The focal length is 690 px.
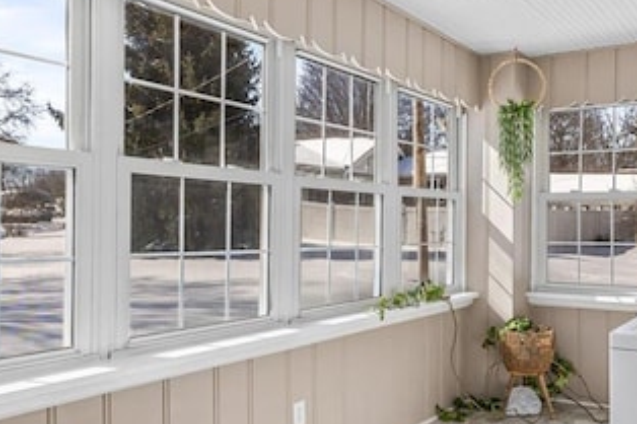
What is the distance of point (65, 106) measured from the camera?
2.51 meters

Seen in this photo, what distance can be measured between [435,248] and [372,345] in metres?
1.09

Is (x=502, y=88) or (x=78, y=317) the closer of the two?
(x=78, y=317)

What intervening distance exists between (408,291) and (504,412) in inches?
43.9

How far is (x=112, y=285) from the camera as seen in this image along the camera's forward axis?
257 cm

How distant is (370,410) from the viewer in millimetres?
3866

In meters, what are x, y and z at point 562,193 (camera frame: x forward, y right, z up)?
(4.98, 1.81, 0.13)

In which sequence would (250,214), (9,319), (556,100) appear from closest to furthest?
(9,319) → (250,214) → (556,100)

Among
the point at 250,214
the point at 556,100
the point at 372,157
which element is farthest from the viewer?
the point at 556,100

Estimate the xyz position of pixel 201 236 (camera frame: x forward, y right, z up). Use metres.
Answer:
(2.98, -0.49, -0.11)

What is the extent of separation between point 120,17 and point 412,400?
2.85m

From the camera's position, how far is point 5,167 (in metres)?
2.33

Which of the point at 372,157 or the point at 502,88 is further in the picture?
the point at 502,88

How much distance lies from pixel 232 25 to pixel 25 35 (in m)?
0.94

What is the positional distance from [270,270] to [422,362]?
1.55 m

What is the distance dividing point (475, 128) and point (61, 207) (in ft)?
10.8

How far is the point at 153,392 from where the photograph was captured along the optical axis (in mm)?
2655

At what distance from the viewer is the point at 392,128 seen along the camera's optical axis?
427 centimetres

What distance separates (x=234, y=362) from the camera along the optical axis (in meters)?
2.94

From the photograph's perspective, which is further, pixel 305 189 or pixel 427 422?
pixel 427 422

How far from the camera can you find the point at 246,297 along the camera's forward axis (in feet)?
10.6

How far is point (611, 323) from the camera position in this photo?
15.2 feet

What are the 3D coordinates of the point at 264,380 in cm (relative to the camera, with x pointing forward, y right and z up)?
(317, -24, -78)
